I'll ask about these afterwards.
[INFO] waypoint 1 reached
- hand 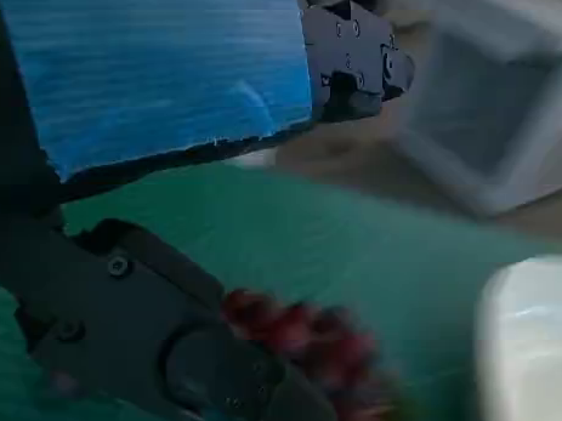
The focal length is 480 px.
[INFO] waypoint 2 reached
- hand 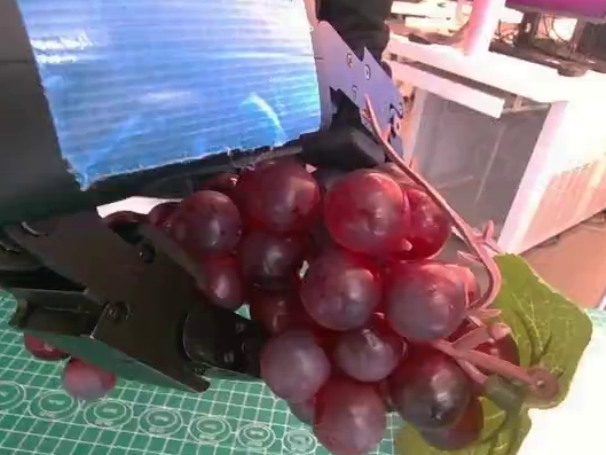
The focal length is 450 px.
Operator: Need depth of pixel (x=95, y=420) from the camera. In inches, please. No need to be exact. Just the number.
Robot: 11
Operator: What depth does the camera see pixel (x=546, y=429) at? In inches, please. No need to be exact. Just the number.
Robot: 12
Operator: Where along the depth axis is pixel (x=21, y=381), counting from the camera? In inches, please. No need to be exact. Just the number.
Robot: 11
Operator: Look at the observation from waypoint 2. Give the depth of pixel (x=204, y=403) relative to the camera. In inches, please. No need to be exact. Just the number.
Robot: 11
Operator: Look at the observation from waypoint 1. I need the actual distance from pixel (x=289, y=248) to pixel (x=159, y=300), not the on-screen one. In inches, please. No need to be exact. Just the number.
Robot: 10
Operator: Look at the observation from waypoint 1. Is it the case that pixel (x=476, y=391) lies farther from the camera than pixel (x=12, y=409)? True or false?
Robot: True.
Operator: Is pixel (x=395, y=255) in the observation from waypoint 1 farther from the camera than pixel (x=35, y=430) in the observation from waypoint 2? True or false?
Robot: True.
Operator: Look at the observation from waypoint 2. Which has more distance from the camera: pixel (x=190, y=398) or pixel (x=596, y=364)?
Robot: pixel (x=596, y=364)
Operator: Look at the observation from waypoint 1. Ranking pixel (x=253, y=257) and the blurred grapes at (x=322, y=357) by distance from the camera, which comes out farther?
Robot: pixel (x=253, y=257)
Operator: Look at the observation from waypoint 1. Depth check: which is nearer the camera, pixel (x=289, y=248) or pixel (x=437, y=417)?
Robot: pixel (x=437, y=417)
